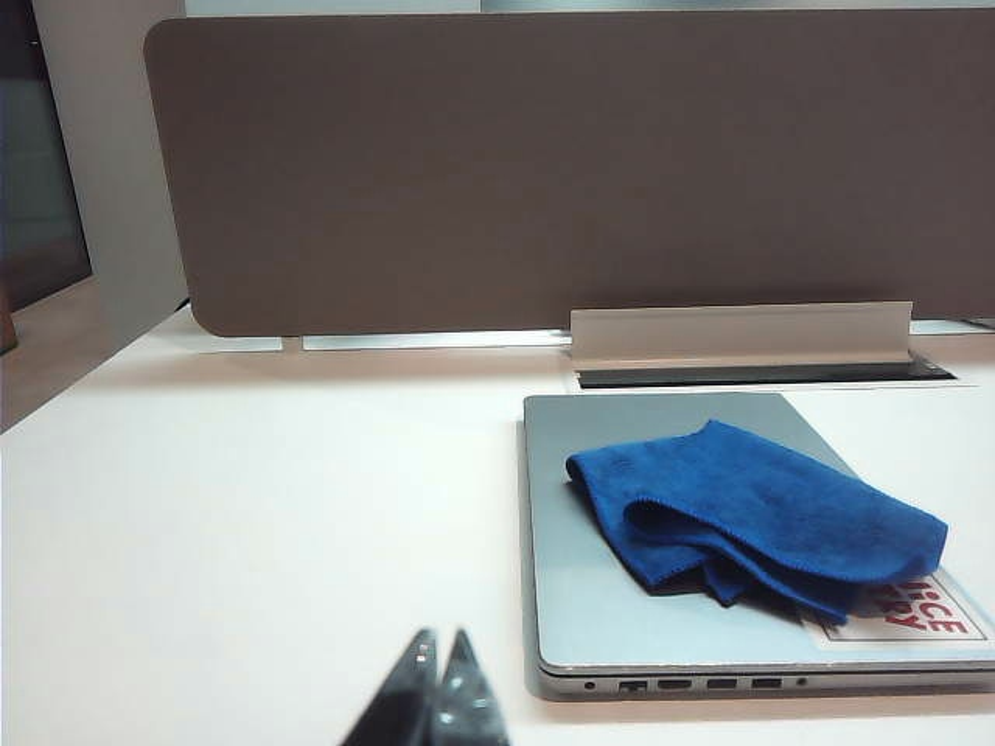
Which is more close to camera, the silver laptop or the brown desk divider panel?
the silver laptop
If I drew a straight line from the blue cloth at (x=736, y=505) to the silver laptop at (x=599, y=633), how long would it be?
0.111m
